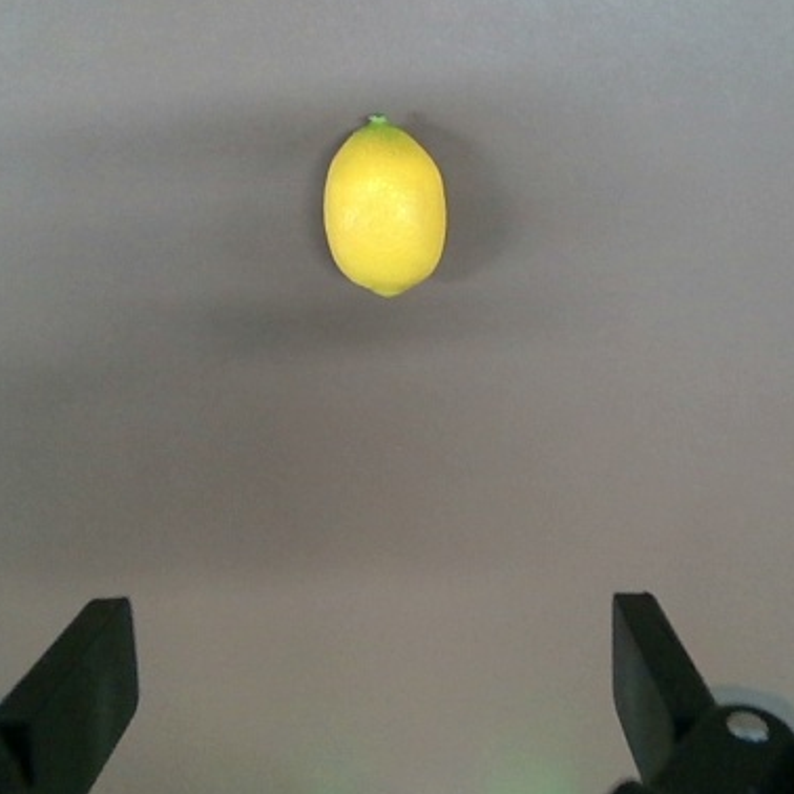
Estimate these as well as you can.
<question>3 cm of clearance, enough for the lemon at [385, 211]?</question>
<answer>no</answer>
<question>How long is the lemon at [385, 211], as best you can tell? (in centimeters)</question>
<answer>About 9.1 cm.</answer>
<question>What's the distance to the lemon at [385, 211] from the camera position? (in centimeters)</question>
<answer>Roughly 39.1 cm from the viewpoint.</answer>
